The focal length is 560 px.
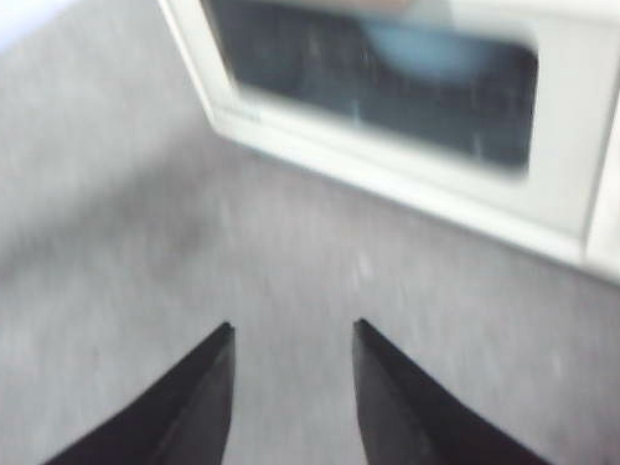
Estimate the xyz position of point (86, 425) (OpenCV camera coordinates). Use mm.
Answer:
(-137, 118, 345)

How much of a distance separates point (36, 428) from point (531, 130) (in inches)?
13.22

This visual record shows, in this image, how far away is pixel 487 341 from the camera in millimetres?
332

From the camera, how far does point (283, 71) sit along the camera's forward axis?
0.382 meters

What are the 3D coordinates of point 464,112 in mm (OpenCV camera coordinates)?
(83, -65, 301)

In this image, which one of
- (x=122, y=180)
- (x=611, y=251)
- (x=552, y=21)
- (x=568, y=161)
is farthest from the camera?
(x=122, y=180)

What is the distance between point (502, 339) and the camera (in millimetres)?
331

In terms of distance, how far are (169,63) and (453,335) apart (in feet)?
1.457

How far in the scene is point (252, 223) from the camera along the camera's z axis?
16.90 inches

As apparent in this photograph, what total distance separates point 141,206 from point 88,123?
16.0 centimetres

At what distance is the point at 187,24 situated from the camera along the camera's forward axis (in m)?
0.388

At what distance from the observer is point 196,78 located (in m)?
0.436

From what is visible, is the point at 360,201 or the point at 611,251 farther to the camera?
the point at 360,201

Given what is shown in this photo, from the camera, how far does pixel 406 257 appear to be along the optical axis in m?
0.381

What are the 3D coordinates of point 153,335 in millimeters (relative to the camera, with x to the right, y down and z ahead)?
(-106, 70, 379)

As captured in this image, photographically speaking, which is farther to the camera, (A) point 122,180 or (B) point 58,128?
(B) point 58,128

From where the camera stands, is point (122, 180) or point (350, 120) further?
point (122, 180)

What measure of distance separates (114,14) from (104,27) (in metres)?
0.033

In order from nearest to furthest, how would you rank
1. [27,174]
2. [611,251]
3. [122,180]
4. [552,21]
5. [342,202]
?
[552,21]
[611,251]
[342,202]
[122,180]
[27,174]

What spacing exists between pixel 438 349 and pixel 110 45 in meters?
0.553

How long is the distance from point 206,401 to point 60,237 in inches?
16.23

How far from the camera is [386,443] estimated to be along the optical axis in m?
0.095

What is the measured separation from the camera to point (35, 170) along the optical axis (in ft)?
1.743
